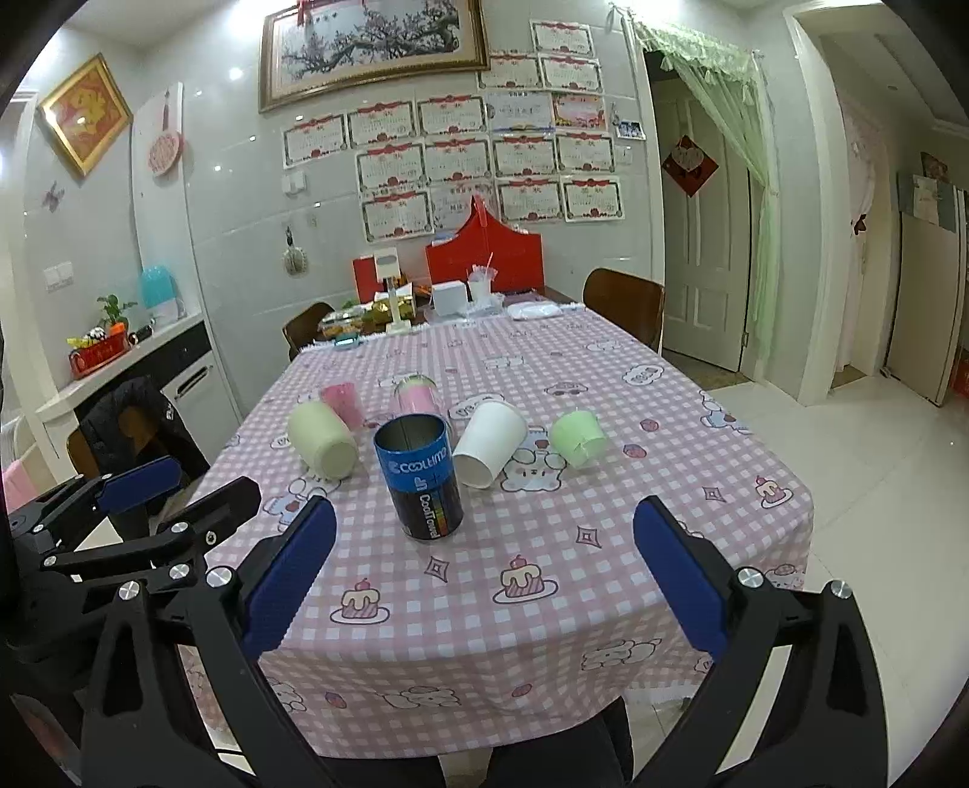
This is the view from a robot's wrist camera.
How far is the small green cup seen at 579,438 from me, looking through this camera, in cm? Close to 39.9 cm.
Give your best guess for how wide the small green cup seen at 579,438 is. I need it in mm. Somewhere near 57 mm.
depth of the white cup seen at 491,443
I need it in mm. It's about 408 mm away.
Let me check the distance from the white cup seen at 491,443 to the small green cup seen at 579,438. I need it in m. ~0.097 m
